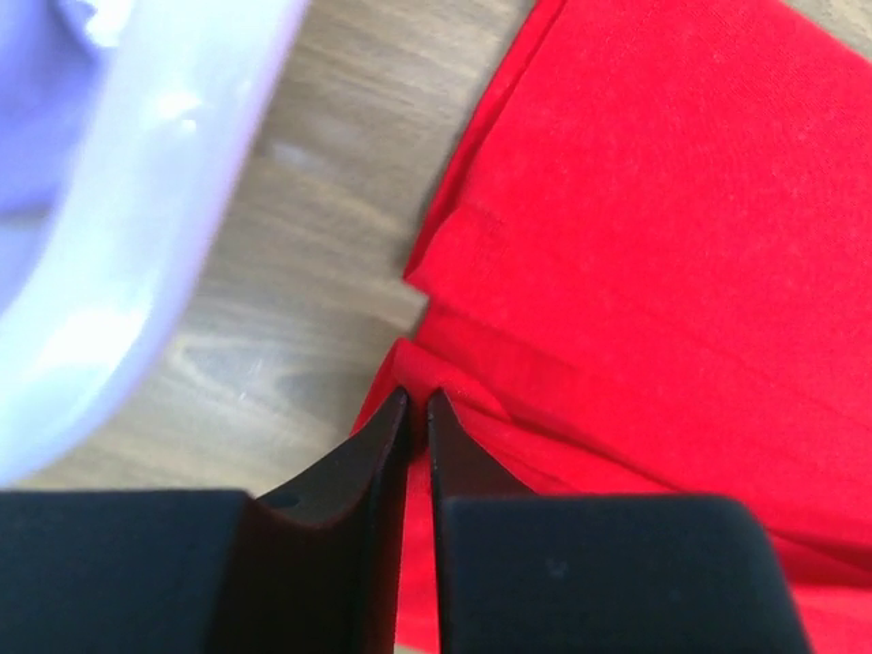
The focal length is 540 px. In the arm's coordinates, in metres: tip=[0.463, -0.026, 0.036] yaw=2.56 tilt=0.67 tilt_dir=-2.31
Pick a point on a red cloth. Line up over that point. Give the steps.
Red cloth: at (641, 262)
Spot straight below the gripper: (413, 388)
Gap right in the picture: about 0.070 m
Gap up in the picture: about 0.037 m
Picture right, in the arm's axes = (cos(yaw), sin(yaw)) = (cos(2.56), sin(2.56)) = (-0.836, 0.549)
Picture up, in the arm's axes = (-sin(yaw), cos(yaw)) = (-0.549, -0.836)
Move = gap right * picture right + gap up * picture up = 0.070 * (-0.836, 0.549) + 0.037 * (-0.549, -0.836) = (-0.079, 0.007) m
Goal = tip + move = (0.463, -0.026) + (-0.079, 0.007) = (0.384, -0.019) m
Distance to move = sqrt((-0.079)^2 + 0.007^2) = 0.079 m
Already lined up (within 0.02 m)? 0.079 >= 0.02, so no
